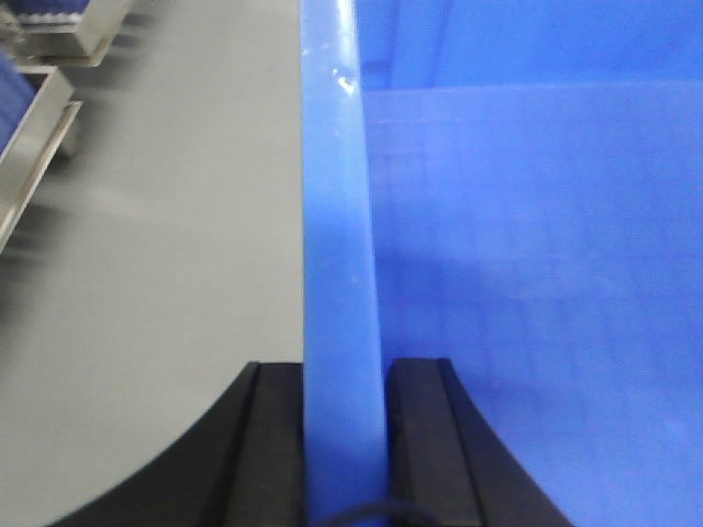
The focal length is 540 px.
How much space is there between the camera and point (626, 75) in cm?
32.5

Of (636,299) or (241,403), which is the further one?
(636,299)

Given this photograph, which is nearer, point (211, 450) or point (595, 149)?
point (211, 450)

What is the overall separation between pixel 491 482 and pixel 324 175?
0.076m

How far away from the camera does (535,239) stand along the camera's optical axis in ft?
0.956

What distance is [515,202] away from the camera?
30.0cm

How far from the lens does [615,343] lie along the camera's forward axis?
27.2 cm

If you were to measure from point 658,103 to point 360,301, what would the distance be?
298 mm

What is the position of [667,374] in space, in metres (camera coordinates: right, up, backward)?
(0.156, -0.064, -0.266)

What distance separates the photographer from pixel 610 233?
29.3cm

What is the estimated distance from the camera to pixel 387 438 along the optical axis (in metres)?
0.094

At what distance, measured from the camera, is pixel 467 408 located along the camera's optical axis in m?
0.092

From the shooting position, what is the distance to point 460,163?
30.9cm

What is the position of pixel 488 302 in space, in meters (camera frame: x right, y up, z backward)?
(0.075, -0.031, -0.279)

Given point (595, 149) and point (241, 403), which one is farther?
point (595, 149)

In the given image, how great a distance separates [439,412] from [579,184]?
9.82 inches

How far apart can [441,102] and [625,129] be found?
0.106 metres

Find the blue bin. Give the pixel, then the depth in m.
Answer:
(527,275), 0.284 m
